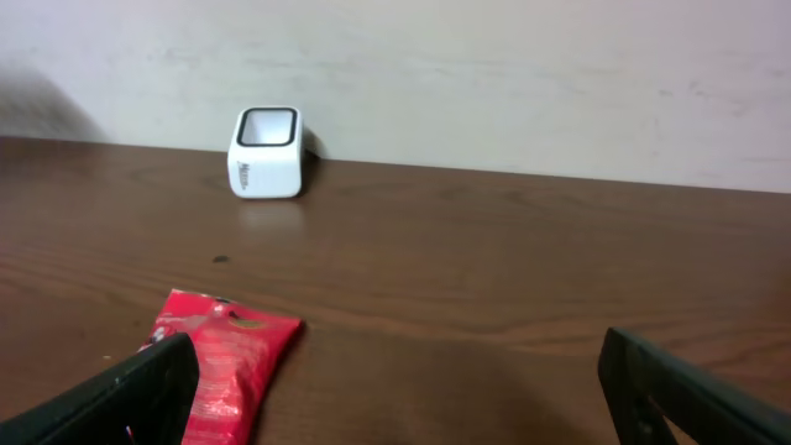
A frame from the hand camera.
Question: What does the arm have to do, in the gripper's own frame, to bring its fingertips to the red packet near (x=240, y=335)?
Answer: 10.3 cm to the left, 11.2 cm down, 14.1 cm forward

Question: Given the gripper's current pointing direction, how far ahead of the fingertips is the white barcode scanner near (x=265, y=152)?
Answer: 39.6 cm

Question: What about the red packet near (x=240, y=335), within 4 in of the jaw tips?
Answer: No

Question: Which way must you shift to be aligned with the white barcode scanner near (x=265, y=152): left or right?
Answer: Left

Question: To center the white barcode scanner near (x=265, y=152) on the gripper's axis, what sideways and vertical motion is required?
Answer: 15.4 cm to the left, 5.3 cm down

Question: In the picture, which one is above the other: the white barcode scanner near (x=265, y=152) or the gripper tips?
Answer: The white barcode scanner near (x=265, y=152)

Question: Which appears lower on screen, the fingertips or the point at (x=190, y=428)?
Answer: The point at (x=190, y=428)

